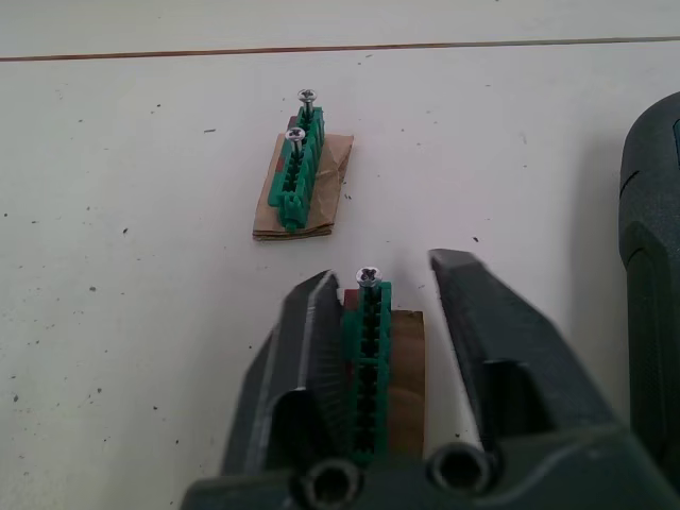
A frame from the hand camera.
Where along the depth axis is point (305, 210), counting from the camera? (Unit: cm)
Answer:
Roughly 12.5 centimetres.
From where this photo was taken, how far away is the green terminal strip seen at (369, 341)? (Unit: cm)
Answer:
Roughly 9.5 centimetres.
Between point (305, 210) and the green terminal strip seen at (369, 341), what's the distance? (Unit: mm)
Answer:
Roughly 47 millimetres.
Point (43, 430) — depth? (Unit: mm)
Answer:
Roughly 93 millimetres.
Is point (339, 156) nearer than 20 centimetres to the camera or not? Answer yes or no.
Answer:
Yes.
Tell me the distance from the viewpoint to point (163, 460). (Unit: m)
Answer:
Roughly 0.091 metres.
